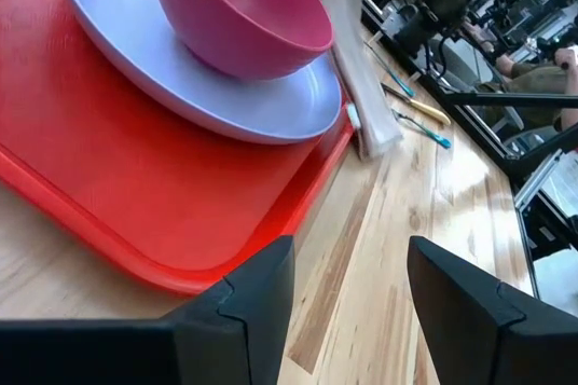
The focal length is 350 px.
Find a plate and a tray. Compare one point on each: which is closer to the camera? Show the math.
Plate: at (280, 110), depth: about 32.6 cm
Tray: at (177, 196), depth: about 21.9 cm
Comparison: 21.9 < 32.6
Answer: tray
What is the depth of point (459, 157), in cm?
62.6
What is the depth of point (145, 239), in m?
0.192
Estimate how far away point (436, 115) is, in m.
0.647
